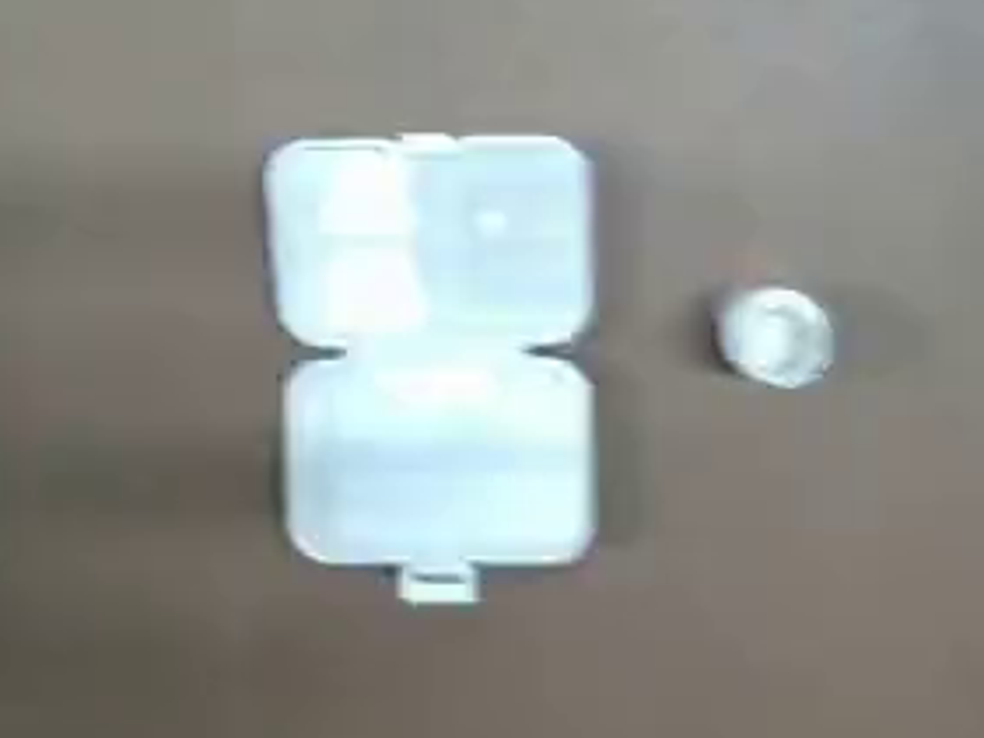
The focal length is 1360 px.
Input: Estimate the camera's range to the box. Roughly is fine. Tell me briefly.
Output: I'd say 49 centimeters.
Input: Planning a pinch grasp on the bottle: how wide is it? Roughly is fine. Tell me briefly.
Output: Looks like 4 centimeters.
